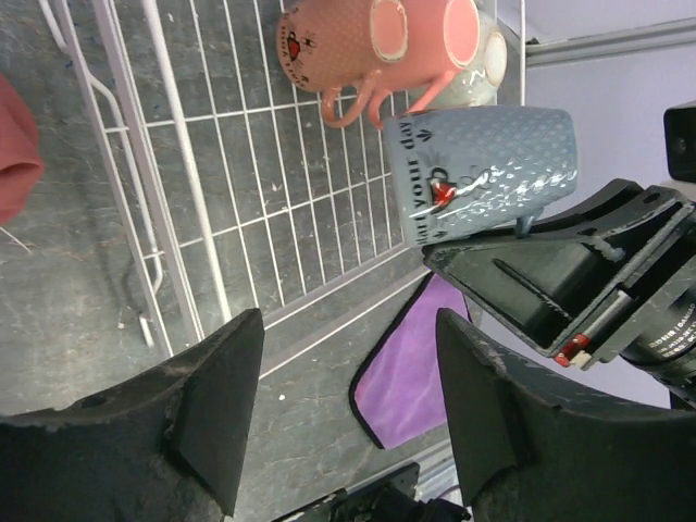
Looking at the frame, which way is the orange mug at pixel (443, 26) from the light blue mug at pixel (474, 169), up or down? up
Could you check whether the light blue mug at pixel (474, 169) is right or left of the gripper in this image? right
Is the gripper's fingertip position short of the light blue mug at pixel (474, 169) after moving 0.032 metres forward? yes
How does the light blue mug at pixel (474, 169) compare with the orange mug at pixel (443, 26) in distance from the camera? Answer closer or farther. closer
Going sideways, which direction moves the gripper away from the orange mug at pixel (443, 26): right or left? left
